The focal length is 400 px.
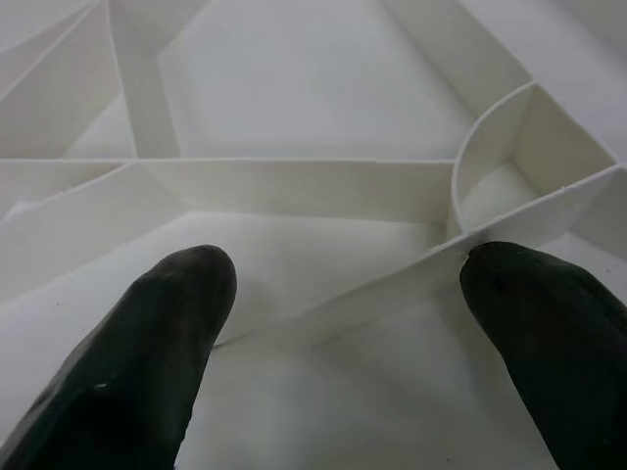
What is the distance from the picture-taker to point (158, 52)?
8.17 inches

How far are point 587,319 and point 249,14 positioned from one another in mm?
197

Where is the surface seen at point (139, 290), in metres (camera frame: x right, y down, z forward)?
(-0.031, 0.010, 0.070)

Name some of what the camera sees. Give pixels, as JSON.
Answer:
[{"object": "rib", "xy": [392, 284]}]

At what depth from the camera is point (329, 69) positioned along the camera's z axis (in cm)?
16.6

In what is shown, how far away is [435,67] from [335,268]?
0.086 metres

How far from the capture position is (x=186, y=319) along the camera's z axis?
0.071 metres

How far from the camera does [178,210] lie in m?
0.143

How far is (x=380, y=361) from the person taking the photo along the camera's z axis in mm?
108

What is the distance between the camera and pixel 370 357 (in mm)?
109

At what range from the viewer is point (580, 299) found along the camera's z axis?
0.066m

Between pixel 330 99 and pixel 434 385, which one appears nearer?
pixel 434 385

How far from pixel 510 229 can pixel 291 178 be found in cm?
6.1

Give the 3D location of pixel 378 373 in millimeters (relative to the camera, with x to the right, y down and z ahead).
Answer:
(16, 37, 107)

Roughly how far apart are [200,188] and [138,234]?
0.109 feet

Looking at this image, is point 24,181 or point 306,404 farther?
point 24,181

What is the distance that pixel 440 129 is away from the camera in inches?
5.38
